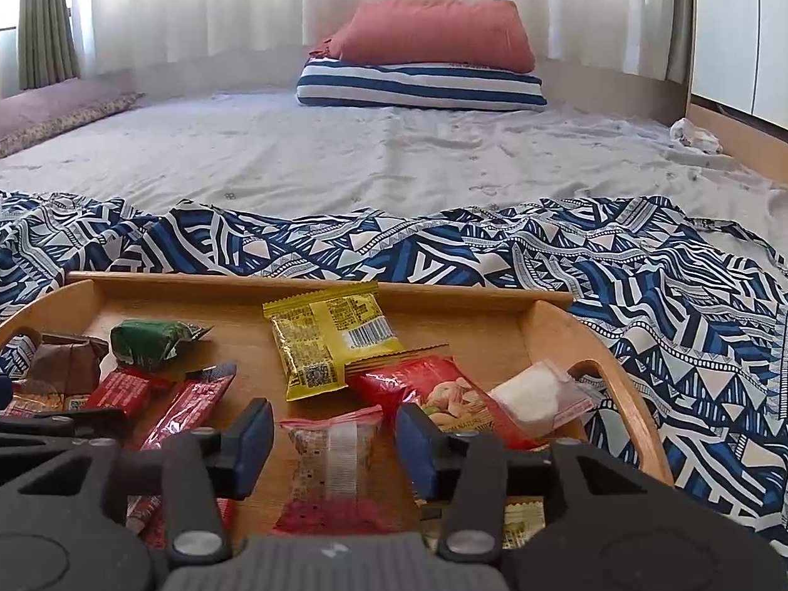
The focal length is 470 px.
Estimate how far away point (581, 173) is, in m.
0.625
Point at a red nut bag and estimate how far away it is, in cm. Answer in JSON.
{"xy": [430, 393], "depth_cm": 19.6}
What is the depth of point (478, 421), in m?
0.182
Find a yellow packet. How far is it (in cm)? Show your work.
Pixel: (330, 343)
Opposite edges: (279, 352), (388, 322)
Size in the image = sqrt((388 - 279)^2 + (352 - 322)^2) = 113 px
Real size ≈ 6.5 cm
Distance = focal length * real size / size in the image = 470 * 6.5 / 113 = 27.0 cm
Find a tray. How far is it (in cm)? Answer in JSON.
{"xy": [280, 283], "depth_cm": 31.4}
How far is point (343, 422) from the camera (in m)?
0.197
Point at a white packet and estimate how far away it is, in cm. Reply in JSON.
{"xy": [530, 399], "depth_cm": 21.2}
